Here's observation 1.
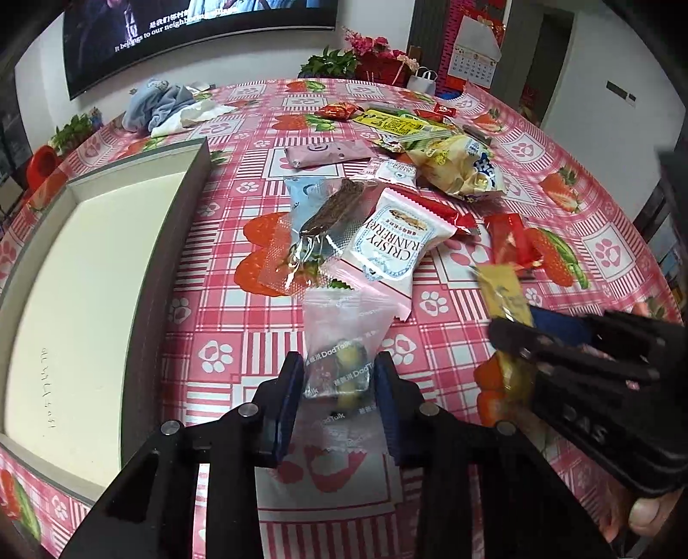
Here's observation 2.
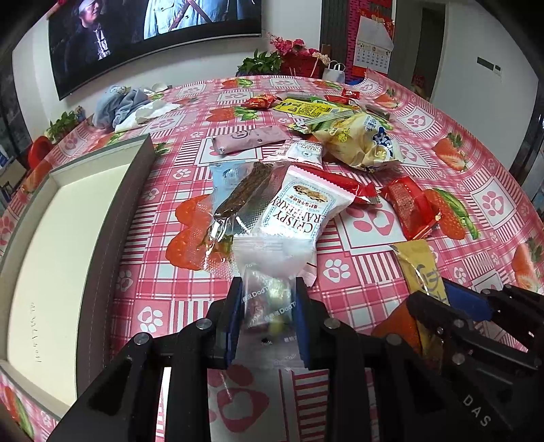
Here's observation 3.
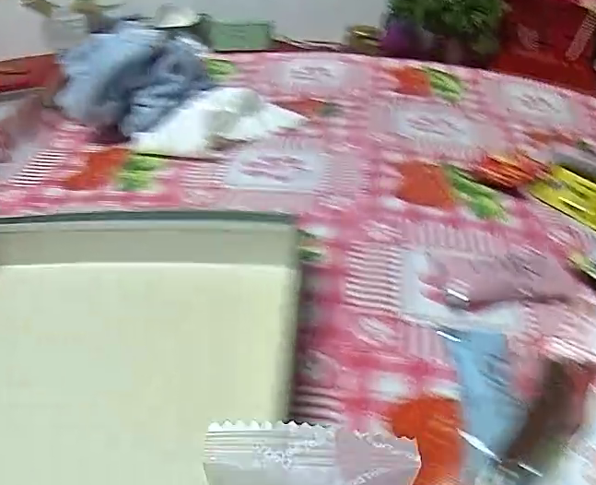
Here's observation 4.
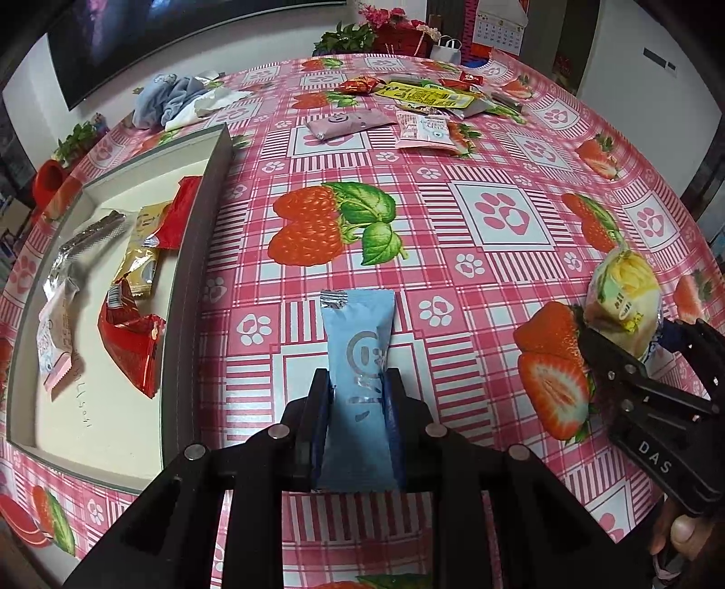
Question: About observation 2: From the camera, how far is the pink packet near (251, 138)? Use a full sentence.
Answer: By my estimate, the pink packet near (251, 138) is 8.8 inches from the camera.

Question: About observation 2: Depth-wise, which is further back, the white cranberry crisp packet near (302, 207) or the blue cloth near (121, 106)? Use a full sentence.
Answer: Out of the white cranberry crisp packet near (302, 207) and the blue cloth near (121, 106), the one further from the camera is the blue cloth.

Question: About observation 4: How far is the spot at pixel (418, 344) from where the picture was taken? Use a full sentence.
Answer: Seen from the camera, the spot at pixel (418, 344) lies at a depth of 5.4 inches.

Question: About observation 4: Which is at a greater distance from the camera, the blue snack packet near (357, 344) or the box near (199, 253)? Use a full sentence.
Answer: Looking at the blue snack packet near (357, 344) and the box near (199, 253), the one further back is the box.

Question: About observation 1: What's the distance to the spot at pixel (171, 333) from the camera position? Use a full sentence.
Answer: The spot at pixel (171, 333) appears at a camera distance of 5.1 inches.

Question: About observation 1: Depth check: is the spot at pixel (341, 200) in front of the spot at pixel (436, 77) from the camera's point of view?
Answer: yep

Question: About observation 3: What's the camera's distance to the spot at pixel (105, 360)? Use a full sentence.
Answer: The spot at pixel (105, 360) is at a depth of 10.4 inches.

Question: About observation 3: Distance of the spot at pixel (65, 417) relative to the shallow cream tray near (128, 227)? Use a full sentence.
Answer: The shallow cream tray near (128, 227) and the spot at pixel (65, 417) sit about 4.8 inches from each other.

